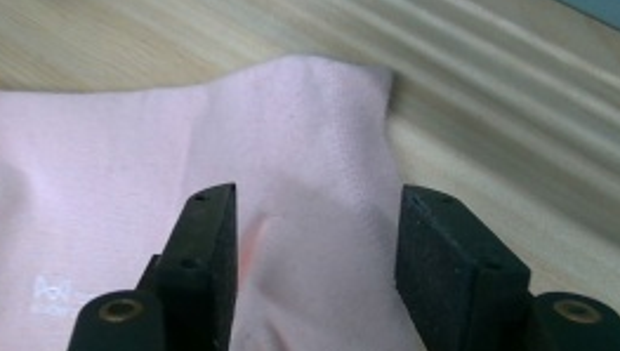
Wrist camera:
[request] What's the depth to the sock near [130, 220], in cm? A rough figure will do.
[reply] 15 centimeters
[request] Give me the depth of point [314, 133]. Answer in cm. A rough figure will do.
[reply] 14 centimeters
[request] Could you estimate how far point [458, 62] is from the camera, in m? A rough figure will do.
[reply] 0.14 meters
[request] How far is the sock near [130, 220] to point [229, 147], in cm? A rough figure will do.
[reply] 4 centimeters
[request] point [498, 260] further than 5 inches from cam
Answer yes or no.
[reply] no
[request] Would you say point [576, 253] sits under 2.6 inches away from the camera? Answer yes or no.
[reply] no
